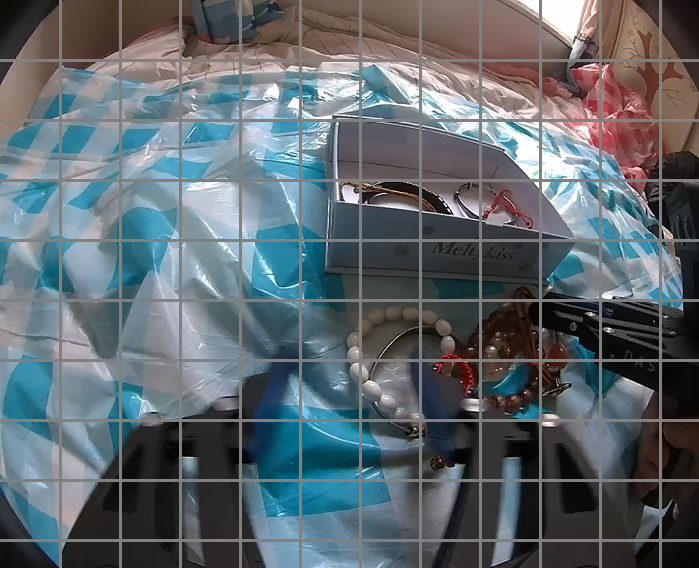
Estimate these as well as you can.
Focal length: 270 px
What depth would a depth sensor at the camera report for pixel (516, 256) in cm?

about 15.2 centimeters

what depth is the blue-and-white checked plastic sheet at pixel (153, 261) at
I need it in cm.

about 11.3 centimeters

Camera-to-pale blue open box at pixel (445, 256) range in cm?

about 15.2 centimeters

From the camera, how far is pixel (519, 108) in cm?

about 52.6 centimeters

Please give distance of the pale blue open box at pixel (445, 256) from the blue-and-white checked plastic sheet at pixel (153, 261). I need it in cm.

about 16.4 centimeters

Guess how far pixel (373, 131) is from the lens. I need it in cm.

about 21.5 centimeters

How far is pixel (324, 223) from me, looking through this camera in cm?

about 17.6 centimeters

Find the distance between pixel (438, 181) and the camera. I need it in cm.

about 23.7 centimeters

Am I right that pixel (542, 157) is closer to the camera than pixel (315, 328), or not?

no

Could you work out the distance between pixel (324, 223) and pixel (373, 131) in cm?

about 11.2 centimeters

